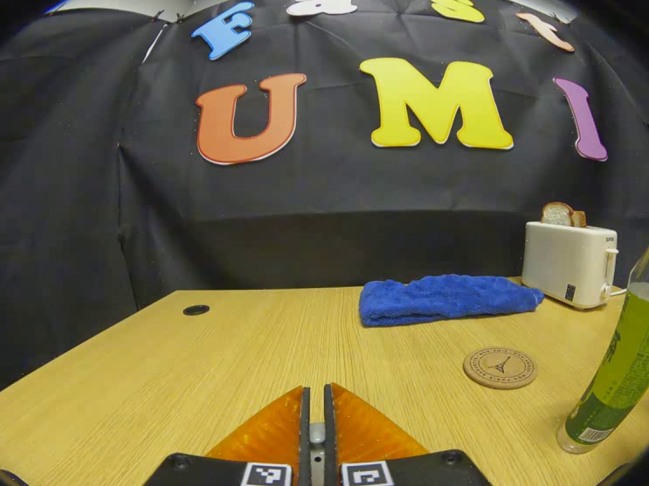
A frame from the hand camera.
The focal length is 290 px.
Check whether the distance from the camera to the blue towel at x=445, y=297 is below 0.61 meters. (Y/N) Y
Given pixel x=162, y=290 and the wooden table at x=175, y=373, return the one closer to the camera. wooden table at x=175, y=373
The round cork coaster at x=499, y=367 is how far from the camera? Report lengths in m. Digits only. 0.226
Guess how far pixel x=303, y=109 is from the lens. Report lengths in m. Digits only. 0.629
Estimate depth: pixel x=454, y=181. Report lengths in m. Digits only. 0.557
Which one is more in the foreground, pixel x=118, y=266 or pixel x=351, y=303? pixel x=351, y=303
what depth is pixel x=142, y=219 at
Report lengths in m. Digits only. 0.679
At what distance from the camera does pixel x=423, y=152 appear? Report lengths in m. Digits only. 0.571
